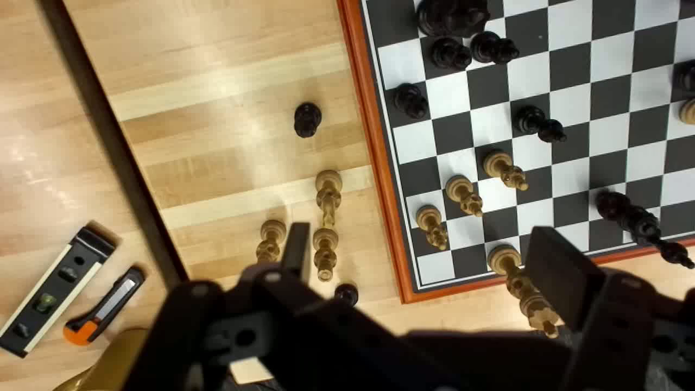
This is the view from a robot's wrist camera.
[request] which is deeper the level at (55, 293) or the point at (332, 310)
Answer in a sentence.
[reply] When the level at (55, 293) and the point at (332, 310) are compared by camera distance, the farther is the level at (55, 293).
